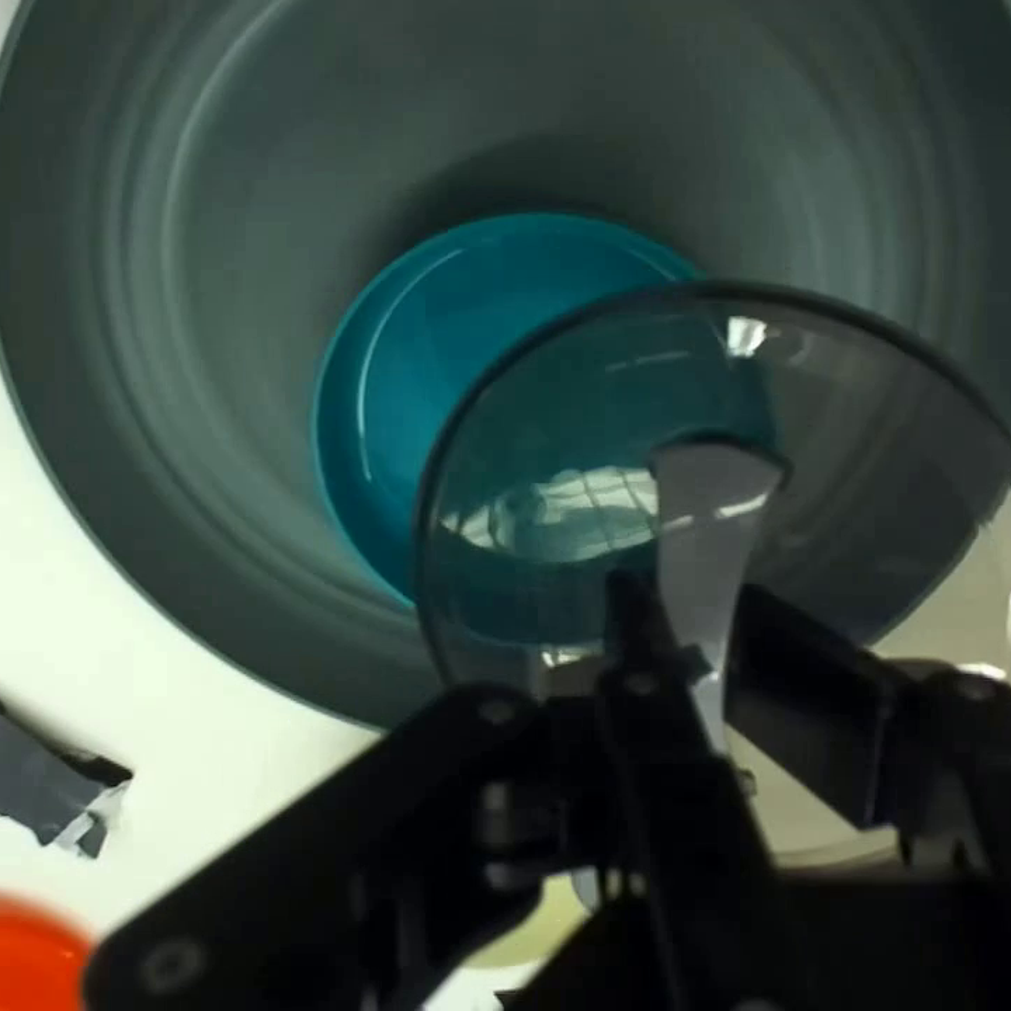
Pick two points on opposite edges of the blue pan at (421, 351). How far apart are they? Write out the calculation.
Physical span ≈ 9.7 cm
Edges: (331, 509), (585, 218)
Span in the image = √((585 - 331)² + (509 - 218)²) = 386 px
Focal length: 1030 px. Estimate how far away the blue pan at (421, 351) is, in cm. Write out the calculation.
Depth = focal length · physical span / span in the image = 1030 · 9.7 / 386 = 25.9 cm
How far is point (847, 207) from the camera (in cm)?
24.7
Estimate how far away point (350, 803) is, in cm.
10.4
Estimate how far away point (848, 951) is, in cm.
8.7
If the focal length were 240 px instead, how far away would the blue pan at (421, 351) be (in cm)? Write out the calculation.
Depth = focal length · physical span / span in the image = 240 · 9.7 / 386 = 6.0 cm
